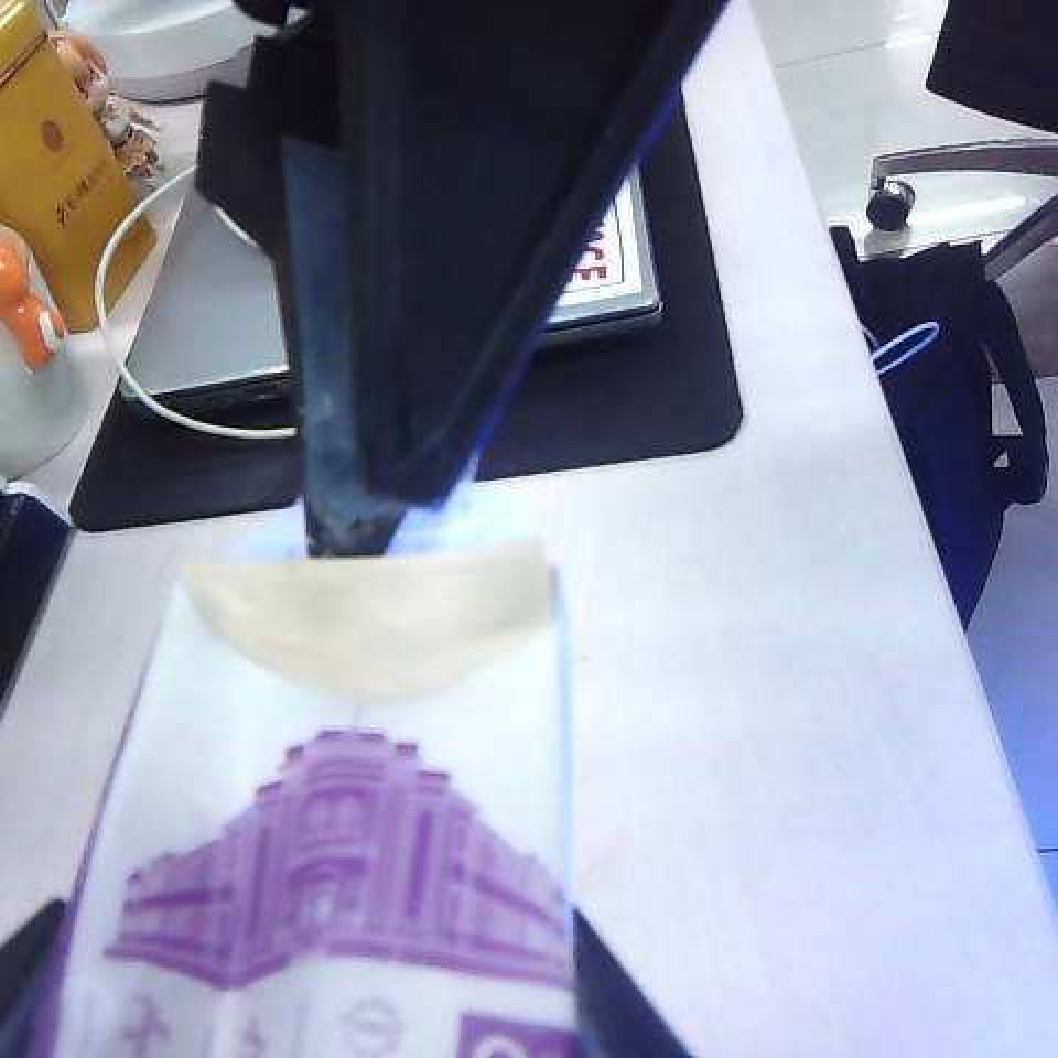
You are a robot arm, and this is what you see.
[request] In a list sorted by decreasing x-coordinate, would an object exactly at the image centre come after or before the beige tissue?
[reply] Before
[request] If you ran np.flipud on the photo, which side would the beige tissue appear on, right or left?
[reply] Left
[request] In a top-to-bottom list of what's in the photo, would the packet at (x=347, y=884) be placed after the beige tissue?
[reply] Yes
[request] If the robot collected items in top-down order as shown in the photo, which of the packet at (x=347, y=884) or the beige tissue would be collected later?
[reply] The packet
